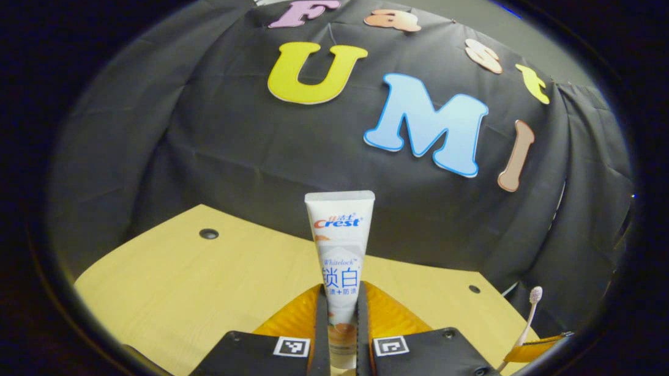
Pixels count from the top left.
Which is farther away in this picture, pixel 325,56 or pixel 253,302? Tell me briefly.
Farther: pixel 325,56
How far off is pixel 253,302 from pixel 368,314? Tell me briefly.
Around 10.4 in.
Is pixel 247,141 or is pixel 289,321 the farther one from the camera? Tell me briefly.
Pixel 247,141, I'd say.
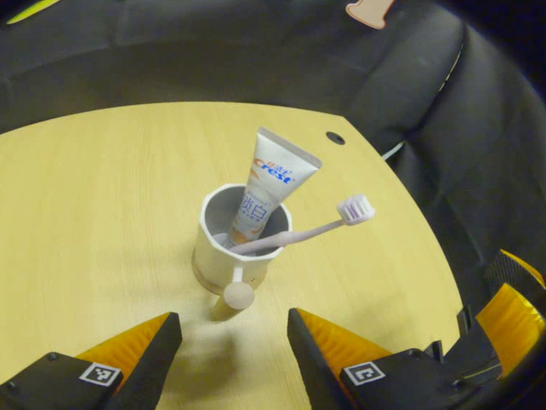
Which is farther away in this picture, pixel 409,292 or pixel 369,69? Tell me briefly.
Farther: pixel 369,69
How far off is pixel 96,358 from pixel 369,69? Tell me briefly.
Around 28.0 in.
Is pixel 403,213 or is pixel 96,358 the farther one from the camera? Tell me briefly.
Pixel 403,213, I'd say.
